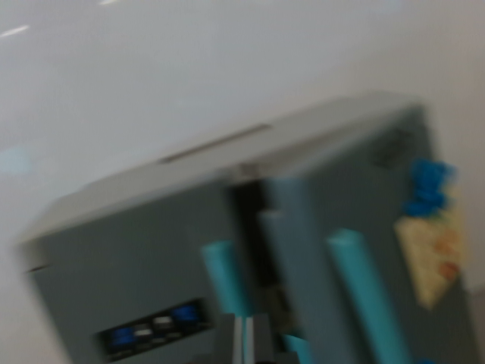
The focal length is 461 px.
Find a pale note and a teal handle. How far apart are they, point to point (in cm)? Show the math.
Pale note: at (436, 254), depth: about 39.0 cm
Teal handle: at (367, 296), depth: about 30.7 cm
Difference in the image plane: about 8.0 cm
Depth difference = 39.0 - 30.7 = 8.3 cm
Total distance = sqrt(difference in the image plane^2 + depth difference^2) = sqrt(8.0^2 + 8.3^2) = 11.5 cm
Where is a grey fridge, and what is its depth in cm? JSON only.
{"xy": [136, 258], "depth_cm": 36.2}
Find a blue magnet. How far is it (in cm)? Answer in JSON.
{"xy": [428, 186], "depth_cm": 38.2}
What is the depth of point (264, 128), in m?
0.552
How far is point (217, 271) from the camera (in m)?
0.361
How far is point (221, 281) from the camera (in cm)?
36.2
